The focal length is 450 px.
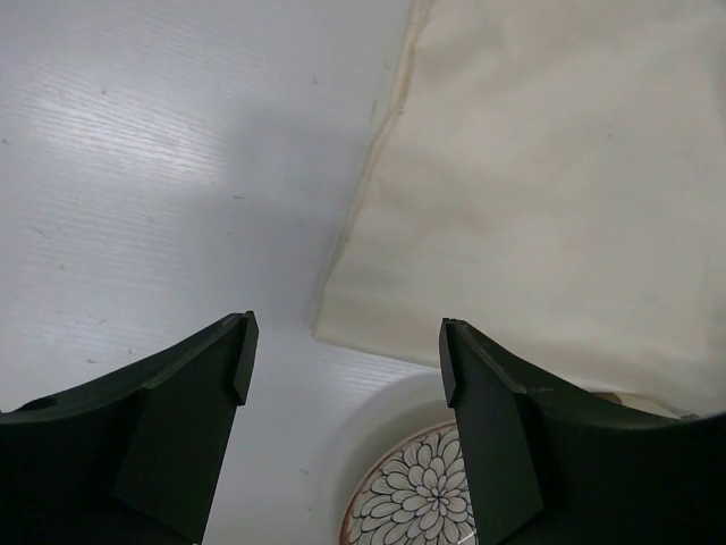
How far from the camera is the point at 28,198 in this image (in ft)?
0.903

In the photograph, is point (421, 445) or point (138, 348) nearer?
point (138, 348)

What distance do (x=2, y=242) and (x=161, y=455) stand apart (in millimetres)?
272

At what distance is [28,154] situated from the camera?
27.0 cm

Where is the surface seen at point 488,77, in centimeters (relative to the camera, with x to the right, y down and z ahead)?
(9.3, -14.7, 32.7)

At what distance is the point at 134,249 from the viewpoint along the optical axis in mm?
299

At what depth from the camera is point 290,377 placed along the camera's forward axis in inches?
13.86

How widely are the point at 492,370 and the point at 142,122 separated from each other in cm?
27.7

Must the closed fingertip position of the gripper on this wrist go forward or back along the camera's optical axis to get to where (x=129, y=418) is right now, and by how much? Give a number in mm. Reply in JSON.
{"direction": "back", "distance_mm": 73}

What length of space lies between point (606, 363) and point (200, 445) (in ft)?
1.397

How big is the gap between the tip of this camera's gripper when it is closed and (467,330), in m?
0.042

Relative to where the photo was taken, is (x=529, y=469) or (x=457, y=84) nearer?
(x=529, y=469)

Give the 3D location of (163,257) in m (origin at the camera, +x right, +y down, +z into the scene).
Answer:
(-0.137, -0.013, 0.305)

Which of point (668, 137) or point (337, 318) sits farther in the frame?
point (668, 137)

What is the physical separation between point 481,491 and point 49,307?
305 millimetres

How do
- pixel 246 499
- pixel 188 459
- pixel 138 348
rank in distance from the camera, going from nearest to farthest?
pixel 188 459
pixel 138 348
pixel 246 499

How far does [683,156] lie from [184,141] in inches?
16.23

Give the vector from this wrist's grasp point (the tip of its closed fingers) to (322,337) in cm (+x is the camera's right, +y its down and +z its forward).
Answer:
(-2.5, 3.1, 19.9)

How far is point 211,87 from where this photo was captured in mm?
287

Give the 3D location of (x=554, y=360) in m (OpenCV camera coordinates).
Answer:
(0.175, 0.077, 0.407)

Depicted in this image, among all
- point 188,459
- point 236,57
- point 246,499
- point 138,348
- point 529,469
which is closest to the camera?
point 529,469

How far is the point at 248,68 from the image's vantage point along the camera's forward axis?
290 millimetres

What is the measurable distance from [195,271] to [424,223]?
6.79 inches

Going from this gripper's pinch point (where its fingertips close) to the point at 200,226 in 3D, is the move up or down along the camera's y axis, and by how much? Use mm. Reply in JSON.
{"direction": "up", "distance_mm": 51}

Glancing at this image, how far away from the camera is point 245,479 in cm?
36.5

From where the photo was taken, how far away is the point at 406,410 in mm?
389

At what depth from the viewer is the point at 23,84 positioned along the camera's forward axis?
26.0 cm
